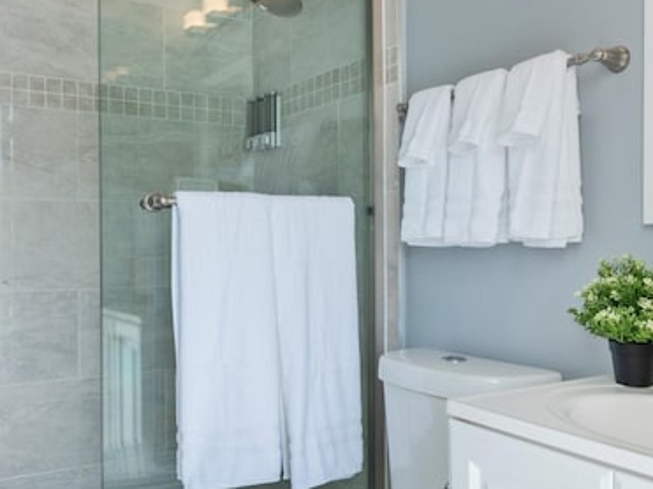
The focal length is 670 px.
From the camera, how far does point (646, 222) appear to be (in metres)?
1.38

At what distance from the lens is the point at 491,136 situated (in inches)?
62.9

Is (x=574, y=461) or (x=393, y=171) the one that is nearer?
(x=574, y=461)

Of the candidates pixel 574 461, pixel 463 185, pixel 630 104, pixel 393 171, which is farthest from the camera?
pixel 393 171

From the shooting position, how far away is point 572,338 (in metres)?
1.53

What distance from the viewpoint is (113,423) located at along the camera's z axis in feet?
5.26

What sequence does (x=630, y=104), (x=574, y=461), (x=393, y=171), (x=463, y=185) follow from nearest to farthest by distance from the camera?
(x=574, y=461)
(x=630, y=104)
(x=463, y=185)
(x=393, y=171)

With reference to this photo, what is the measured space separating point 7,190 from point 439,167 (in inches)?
53.8

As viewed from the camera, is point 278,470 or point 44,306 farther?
point 44,306

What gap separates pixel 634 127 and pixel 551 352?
1.73ft

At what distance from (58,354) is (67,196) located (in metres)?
0.53

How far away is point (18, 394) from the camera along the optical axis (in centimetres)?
213

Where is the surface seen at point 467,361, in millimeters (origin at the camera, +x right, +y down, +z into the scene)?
(341, 285, 1657)

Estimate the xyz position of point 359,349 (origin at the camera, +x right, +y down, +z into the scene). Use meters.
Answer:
(0.09, 0.30, 1.91)

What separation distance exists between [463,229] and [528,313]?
0.25 meters

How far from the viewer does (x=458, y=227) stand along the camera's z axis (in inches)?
66.8

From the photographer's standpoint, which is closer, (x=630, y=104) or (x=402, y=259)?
(x=630, y=104)

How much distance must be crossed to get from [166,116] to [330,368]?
779mm

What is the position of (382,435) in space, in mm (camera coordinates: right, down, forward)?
(163, 558, 1971)

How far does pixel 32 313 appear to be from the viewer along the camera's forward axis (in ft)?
7.08

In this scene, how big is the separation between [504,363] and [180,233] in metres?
0.84

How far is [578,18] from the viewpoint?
1520 millimetres

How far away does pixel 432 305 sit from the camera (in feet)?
6.35
